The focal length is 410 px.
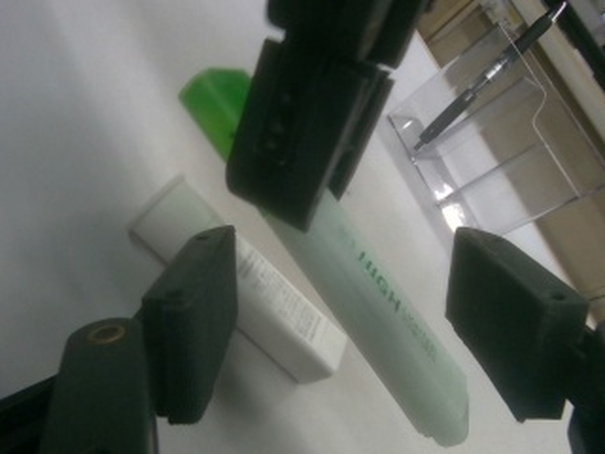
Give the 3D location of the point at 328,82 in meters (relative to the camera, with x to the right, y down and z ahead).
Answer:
(0.005, -0.029, 0.083)

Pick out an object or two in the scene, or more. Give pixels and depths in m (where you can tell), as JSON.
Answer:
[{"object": "black pen", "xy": [481, 78], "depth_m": 0.281}, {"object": "clear plastic holder", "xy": [513, 142]}, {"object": "free barrel", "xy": [379, 313], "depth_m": 0.112}]

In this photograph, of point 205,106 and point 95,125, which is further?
point 95,125

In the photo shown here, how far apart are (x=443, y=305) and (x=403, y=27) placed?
0.620ft

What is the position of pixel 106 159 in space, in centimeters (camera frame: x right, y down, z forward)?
(-7.3, -2.5, 15.4)

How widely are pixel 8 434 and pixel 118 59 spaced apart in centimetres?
16.3

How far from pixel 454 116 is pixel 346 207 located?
0.123 metres

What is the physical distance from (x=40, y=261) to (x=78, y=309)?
18 mm

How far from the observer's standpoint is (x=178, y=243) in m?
0.135

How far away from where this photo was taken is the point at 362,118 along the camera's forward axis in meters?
0.114

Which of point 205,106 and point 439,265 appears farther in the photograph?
point 439,265

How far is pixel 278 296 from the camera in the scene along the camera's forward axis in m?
0.148

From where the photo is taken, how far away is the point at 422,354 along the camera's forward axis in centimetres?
11.3

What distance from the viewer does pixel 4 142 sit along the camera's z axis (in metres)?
0.133

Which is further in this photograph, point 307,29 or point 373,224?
point 373,224

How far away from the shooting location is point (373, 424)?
0.578ft

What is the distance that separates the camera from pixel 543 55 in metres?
1.286

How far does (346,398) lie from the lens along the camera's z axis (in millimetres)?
174
